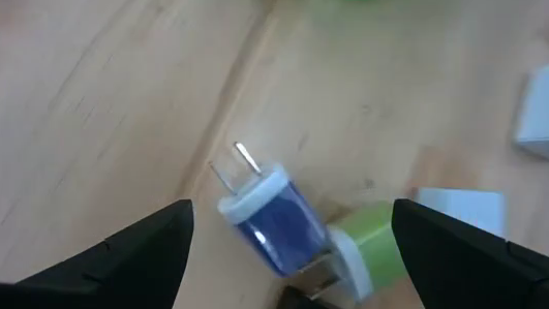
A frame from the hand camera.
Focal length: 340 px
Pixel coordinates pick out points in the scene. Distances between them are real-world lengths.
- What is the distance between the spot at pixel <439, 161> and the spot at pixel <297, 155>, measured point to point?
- 79 mm
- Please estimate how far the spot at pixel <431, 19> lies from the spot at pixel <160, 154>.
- 153 mm
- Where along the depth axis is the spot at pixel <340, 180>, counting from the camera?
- 158 mm
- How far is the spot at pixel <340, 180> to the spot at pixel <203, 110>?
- 71 mm
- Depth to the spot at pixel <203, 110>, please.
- 141 mm
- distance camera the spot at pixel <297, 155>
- 153 mm
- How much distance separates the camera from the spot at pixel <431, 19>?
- 176 mm
